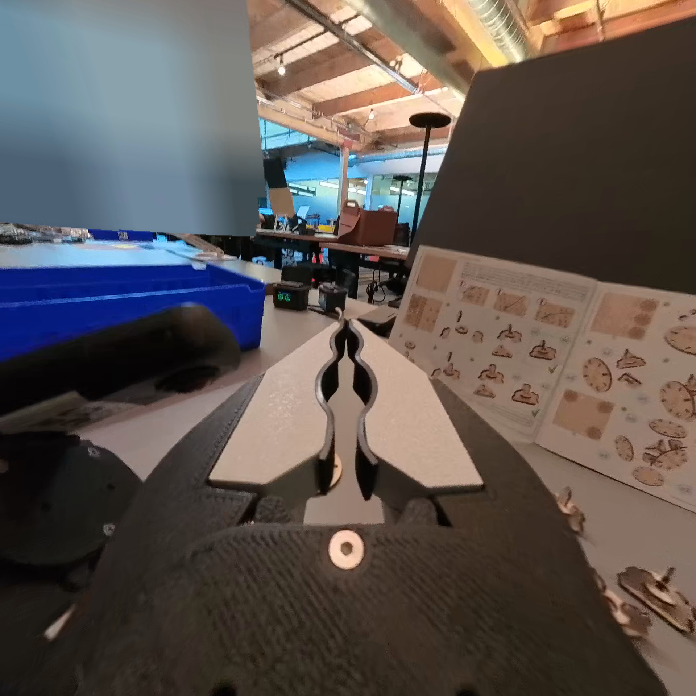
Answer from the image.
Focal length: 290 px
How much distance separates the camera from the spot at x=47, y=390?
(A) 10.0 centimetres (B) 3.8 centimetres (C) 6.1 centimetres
A
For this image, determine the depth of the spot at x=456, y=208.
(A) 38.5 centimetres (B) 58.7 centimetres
A
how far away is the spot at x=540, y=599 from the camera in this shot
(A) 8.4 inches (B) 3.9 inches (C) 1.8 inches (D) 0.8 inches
C
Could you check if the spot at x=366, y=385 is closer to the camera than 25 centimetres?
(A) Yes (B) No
A
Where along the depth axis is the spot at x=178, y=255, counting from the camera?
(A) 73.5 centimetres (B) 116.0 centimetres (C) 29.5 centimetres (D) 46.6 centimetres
B
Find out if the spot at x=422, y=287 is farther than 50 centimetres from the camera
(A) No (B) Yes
A
